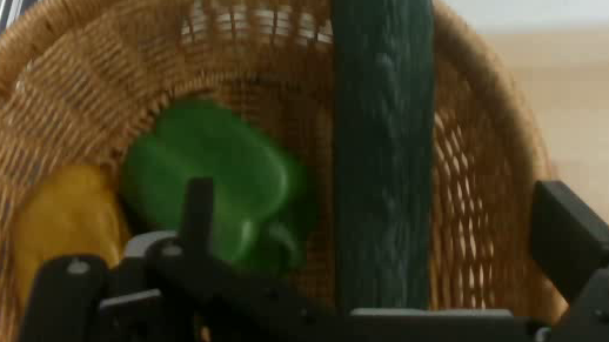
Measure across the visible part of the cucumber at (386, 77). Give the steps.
Physical size: about 3.6 cm
Opposite edges: (335, 79), (432, 76)
Apparent size = sqrt((432 - 335)^2 + (79 - 76)^2) = 97 px
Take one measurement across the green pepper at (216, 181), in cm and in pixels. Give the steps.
Physical size: about 8.6 cm
Opposite edges: (134, 142), (312, 227)
Apparent size = sqrt((312 - 134)^2 + (227 - 142)^2) = 197 px
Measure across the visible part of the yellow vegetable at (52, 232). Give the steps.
Physical size: about 5.0 cm
Opposite edges: (13, 250), (117, 203)
Apparent size = sqrt((117 - 13)^2 + (250 - 203)^2) = 114 px
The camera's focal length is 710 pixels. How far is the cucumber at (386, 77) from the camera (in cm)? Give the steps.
Depth = focal length * physical size / apparent size = 710 * 3.6 / 97 = 26.4 cm
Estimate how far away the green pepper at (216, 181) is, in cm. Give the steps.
Depth = focal length * physical size / apparent size = 710 * 8.6 / 197 = 31.0 cm
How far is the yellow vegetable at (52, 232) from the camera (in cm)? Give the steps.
Depth = focal length * physical size / apparent size = 710 * 5.0 / 114 = 31.1 cm
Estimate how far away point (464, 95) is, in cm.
30.6
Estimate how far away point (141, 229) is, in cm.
31.1
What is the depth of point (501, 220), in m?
0.296
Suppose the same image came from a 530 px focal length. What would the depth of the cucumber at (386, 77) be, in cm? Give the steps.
Depth = focal length * physical size / apparent size = 530 * 3.6 / 97 = 19.7 cm
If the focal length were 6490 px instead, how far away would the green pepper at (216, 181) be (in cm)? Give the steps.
Depth = focal length * physical size / apparent size = 6490 * 8.6 / 197 = 283.3 cm
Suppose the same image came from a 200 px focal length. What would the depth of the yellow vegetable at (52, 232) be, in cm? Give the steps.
Depth = focal length * physical size / apparent size = 200 * 5.0 / 114 = 8.8 cm
